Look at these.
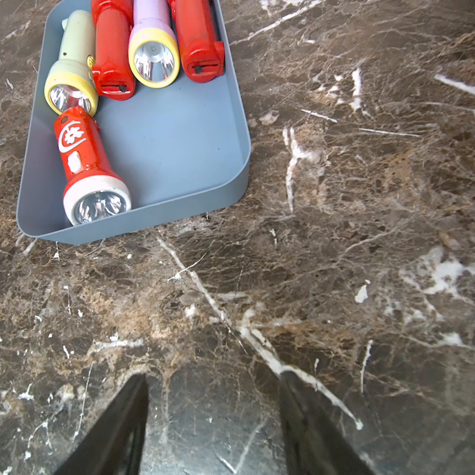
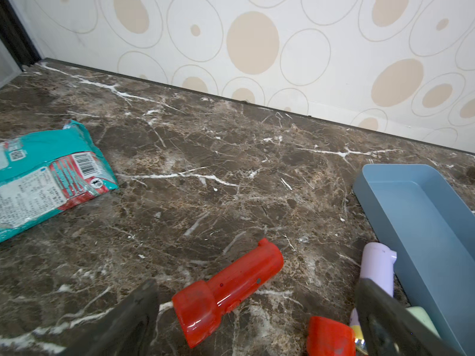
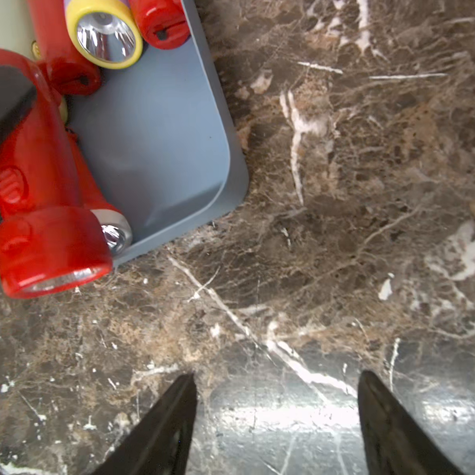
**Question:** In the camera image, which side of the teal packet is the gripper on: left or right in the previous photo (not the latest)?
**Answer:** right

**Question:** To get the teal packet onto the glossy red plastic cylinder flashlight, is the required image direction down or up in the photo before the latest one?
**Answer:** down

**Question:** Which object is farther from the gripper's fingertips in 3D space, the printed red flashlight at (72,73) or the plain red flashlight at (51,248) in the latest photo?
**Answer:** the printed red flashlight

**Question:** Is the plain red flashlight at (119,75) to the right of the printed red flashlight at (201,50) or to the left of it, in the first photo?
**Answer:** left

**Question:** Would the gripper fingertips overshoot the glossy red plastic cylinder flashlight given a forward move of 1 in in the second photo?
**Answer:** no

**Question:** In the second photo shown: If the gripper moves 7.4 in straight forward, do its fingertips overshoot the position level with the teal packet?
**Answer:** yes

